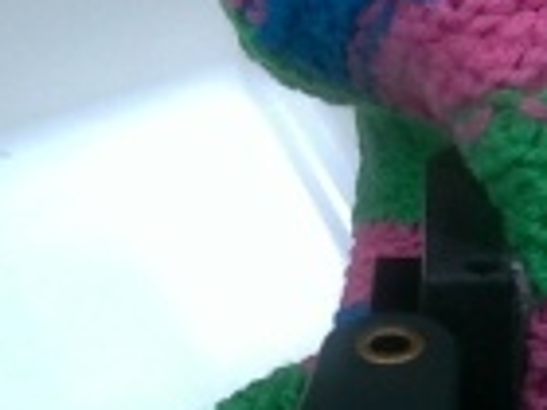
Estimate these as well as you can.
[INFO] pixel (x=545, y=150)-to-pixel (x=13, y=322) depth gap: 30 cm
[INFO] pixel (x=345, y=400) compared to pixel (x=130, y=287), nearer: Pixel (x=345, y=400)
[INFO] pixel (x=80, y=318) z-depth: 38 cm
